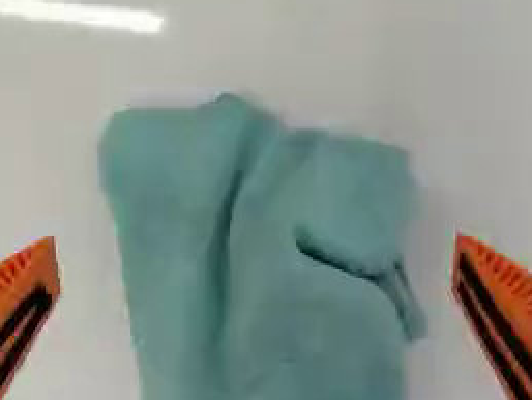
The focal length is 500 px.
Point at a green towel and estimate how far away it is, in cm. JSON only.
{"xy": [274, 307], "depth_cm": 23.6}
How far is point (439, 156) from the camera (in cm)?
29.5
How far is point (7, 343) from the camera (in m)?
0.145
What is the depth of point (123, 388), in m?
0.295
